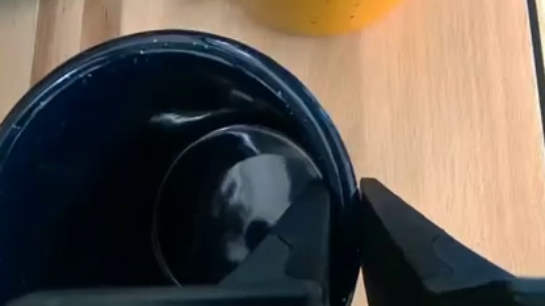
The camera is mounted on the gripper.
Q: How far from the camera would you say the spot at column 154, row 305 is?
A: 3.6cm
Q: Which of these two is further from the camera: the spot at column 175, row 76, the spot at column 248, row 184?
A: the spot at column 248, row 184
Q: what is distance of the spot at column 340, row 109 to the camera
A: 18.7cm
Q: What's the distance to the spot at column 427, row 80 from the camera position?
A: 18.1cm
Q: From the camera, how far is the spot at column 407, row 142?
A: 18.0cm
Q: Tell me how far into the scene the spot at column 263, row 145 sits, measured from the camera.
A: 14.7cm
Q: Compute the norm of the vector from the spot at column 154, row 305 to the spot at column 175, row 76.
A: 9.4cm
